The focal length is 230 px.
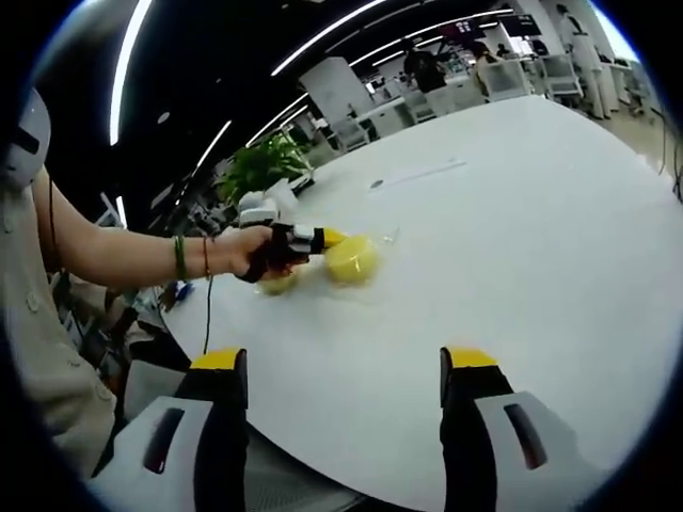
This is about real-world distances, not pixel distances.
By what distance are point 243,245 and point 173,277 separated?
4.81 inches

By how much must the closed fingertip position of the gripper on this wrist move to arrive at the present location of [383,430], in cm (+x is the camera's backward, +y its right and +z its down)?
(-3.1, 2.6, 11.0)

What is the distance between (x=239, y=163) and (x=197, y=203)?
5.599 m

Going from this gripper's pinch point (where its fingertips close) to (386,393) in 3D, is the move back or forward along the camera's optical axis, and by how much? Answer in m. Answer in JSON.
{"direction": "forward", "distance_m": 0.061}

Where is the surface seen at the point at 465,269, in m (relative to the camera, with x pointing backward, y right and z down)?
(-0.244, 0.149, 0.020)

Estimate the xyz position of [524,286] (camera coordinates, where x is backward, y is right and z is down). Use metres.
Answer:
(-0.179, 0.191, 0.036)

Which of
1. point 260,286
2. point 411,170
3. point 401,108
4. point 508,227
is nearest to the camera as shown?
point 508,227

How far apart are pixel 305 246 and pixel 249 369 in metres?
0.233

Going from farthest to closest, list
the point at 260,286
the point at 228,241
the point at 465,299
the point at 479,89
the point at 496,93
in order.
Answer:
the point at 479,89 > the point at 496,93 > the point at 260,286 > the point at 228,241 > the point at 465,299

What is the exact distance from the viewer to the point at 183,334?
0.623 meters

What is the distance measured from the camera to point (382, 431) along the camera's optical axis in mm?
158

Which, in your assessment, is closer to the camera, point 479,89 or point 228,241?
point 228,241

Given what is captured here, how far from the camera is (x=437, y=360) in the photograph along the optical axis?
18.8 centimetres

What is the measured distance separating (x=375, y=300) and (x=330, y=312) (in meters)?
0.073

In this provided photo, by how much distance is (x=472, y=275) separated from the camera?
23.3cm

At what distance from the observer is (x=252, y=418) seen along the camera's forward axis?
0.773 ft

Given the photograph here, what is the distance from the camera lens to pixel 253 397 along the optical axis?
0.876 feet

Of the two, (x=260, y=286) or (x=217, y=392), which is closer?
(x=217, y=392)

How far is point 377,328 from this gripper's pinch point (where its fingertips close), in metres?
0.140

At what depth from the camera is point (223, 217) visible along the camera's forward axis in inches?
209.22

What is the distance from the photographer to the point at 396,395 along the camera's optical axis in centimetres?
18.2

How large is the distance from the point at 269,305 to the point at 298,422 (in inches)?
10.62

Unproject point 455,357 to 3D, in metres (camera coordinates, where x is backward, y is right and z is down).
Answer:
(-0.088, 0.052, 0.049)

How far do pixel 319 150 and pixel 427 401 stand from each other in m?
5.132

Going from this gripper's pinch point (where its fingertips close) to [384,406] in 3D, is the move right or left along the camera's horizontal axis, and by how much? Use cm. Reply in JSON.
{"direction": "right", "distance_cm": 2.9}

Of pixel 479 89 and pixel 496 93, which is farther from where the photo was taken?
pixel 479 89

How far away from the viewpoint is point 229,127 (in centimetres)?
469.1
